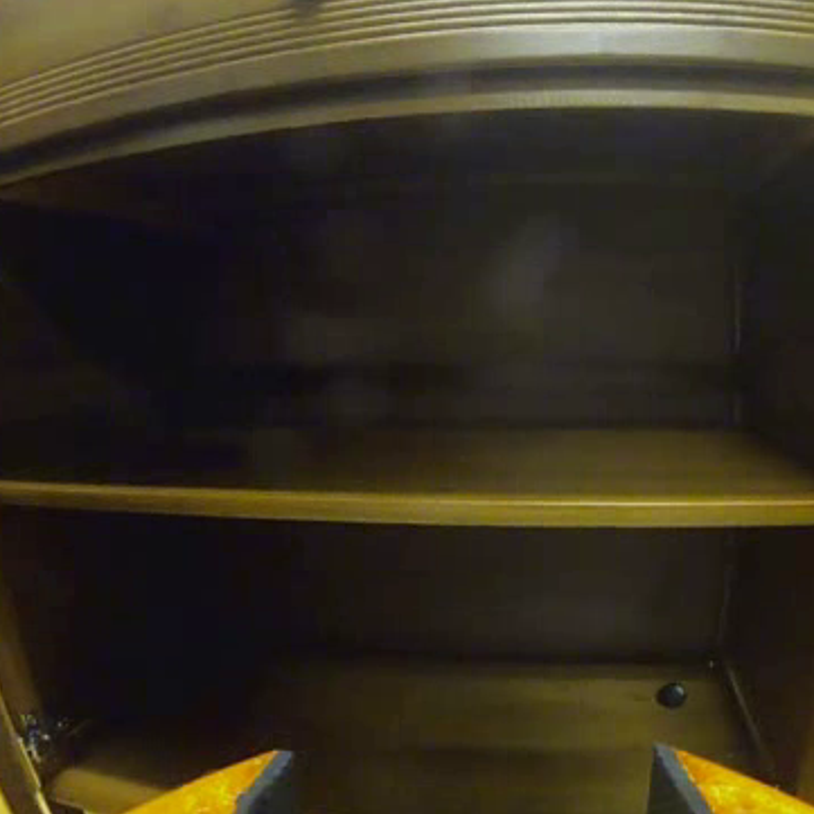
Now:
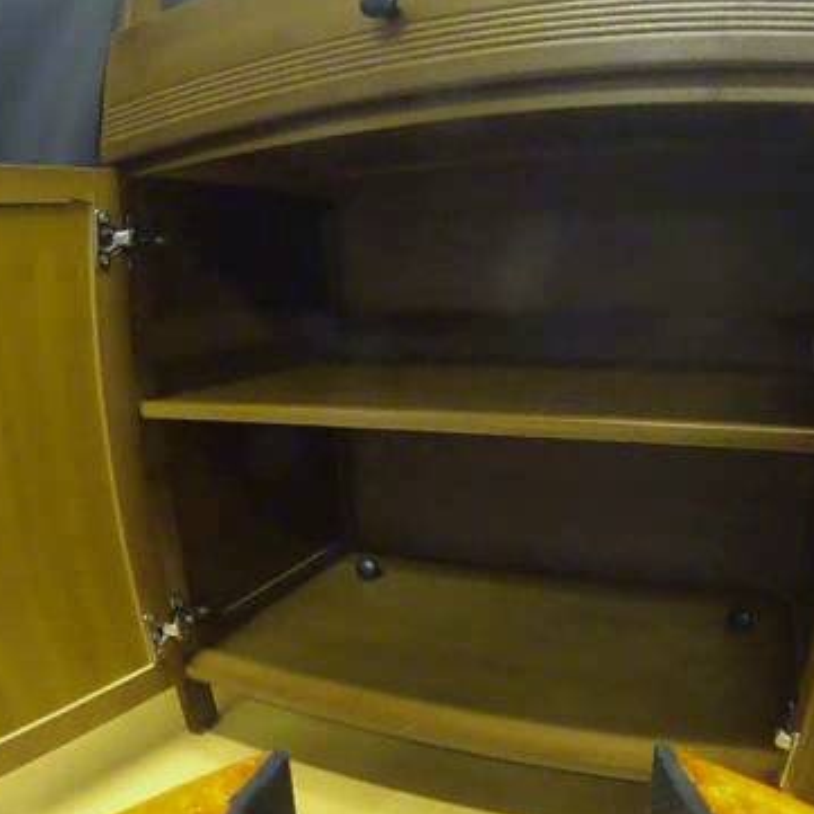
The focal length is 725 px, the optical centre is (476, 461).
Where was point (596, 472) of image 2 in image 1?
[495, 543]
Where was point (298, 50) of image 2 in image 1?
[188, 31]
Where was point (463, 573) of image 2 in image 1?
[349, 662]
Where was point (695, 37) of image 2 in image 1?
[686, 32]
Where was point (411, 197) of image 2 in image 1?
[280, 232]
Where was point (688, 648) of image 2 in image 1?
[623, 733]
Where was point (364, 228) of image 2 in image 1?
[224, 269]
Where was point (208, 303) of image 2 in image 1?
[46, 357]
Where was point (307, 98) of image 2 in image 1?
[189, 89]
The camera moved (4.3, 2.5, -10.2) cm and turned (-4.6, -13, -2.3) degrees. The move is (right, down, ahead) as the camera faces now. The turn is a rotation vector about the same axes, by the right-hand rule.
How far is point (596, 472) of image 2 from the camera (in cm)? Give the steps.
In image 1: (495, 543)
Lens distortion: too large to triangulate
Estimated depth ≈ 79.9 cm
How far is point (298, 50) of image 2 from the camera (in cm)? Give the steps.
In image 1: (188, 31)
Lens distortion: too large to triangulate
Estimated depth ≈ 41.6 cm
